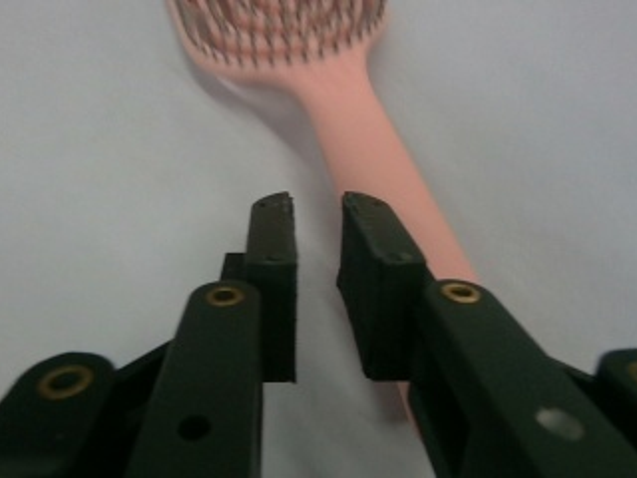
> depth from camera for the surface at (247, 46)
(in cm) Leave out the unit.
13.1
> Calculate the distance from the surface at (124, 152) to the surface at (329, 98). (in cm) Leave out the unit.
7.1
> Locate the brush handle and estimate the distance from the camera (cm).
(363, 130), 11.1 cm
